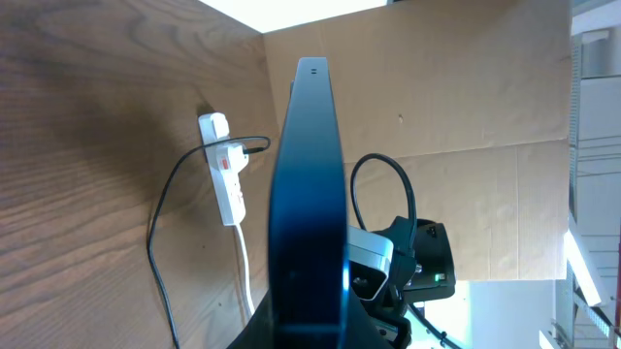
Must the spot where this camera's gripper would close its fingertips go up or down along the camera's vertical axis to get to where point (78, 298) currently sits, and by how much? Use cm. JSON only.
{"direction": "down", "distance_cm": 8.5}

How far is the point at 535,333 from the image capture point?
3.605 meters

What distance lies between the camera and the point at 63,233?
29.3 cm

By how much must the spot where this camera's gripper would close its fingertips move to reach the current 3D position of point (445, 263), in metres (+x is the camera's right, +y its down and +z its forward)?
(0.115, 0.042, 0.173)

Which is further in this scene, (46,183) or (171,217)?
(171,217)

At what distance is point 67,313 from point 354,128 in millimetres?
747

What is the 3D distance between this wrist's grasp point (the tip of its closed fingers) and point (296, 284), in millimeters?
43

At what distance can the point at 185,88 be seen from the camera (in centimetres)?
51.4

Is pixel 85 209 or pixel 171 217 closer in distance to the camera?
pixel 85 209

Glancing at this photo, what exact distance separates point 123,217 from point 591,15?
3.059 meters

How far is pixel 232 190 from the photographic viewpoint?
0.580 meters

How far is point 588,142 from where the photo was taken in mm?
2978

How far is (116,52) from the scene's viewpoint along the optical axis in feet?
1.244

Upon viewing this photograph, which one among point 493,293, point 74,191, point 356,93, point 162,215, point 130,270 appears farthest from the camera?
point 493,293

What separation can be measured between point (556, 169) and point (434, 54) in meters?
0.435

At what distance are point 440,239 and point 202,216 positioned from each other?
382 millimetres

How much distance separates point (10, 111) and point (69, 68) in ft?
0.254

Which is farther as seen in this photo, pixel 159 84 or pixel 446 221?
pixel 446 221

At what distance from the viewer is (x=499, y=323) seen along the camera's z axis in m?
3.664

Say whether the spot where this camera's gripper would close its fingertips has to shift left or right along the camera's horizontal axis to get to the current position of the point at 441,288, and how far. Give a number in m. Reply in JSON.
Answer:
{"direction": "right", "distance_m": 0.112}

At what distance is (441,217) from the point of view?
2.982 ft

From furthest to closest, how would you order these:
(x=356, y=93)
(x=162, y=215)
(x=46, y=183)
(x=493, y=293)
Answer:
1. (x=493, y=293)
2. (x=356, y=93)
3. (x=162, y=215)
4. (x=46, y=183)

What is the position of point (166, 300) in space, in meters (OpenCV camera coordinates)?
(-0.194, 0.166, 0.414)

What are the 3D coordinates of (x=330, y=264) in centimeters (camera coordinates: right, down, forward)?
(0.3, 1.6, 5.5)

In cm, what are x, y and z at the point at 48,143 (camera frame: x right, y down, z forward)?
(-24.5, -2.9, 28.8)

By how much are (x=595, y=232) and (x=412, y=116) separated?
139.08 inches

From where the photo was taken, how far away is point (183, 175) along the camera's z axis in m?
0.486
